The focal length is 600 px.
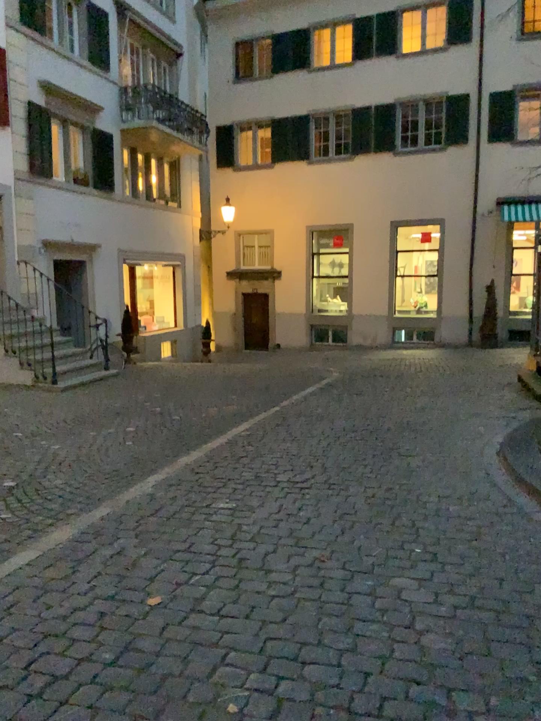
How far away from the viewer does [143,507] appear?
4.15m

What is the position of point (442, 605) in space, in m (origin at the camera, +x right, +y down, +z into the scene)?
(0.79, 1.16, 2.72)

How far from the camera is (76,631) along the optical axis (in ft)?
8.34

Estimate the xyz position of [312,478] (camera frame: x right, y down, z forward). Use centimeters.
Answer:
(35, 101, 475)

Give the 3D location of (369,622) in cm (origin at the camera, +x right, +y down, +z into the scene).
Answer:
(43, 117, 259)

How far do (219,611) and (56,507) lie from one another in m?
1.92

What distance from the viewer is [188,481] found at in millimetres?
4746

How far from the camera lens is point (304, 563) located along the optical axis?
3189mm

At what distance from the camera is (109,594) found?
2865 millimetres

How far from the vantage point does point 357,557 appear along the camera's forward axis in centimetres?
326

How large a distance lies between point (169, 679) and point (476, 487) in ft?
9.56

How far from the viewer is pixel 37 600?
9.24ft

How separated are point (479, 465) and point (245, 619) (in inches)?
117

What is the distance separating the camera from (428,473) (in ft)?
15.7

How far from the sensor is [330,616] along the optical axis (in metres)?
2.64
